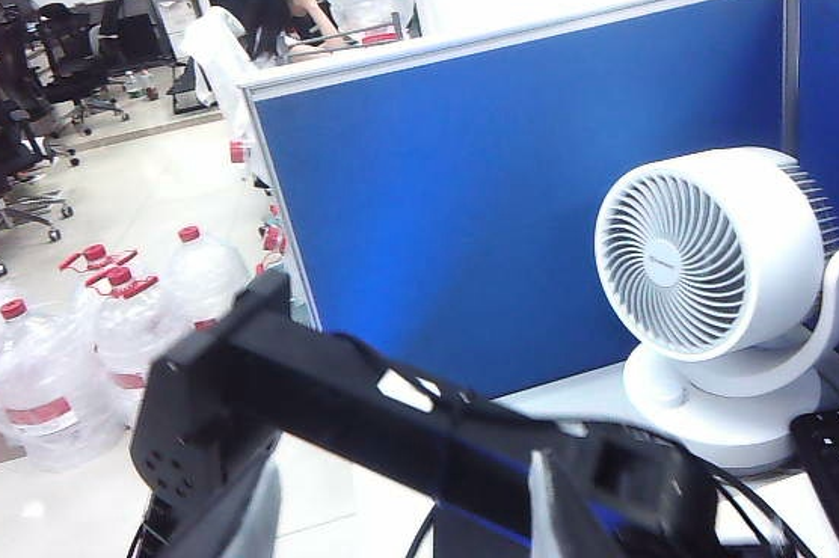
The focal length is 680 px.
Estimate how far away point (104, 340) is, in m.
2.27
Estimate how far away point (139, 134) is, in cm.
517.4
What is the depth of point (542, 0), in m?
2.04
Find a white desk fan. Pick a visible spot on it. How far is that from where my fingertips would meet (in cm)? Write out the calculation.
Where the fingertips would meet: at (406, 460), depth ≈ 9.6 cm
White desk fan: at (719, 255), depth ≈ 62.2 cm
Forward = object depth − fingertip depth = 62.2 − 9.6 = 52.6 cm
Right of the fingertips ≈ 23.4 cm
Down from the fingertips ≈ 1.9 cm
Straight-line distance = √(forward² + right² + down²) = √(52.6² + 23.4² + 1.9²) = 57.6 cm
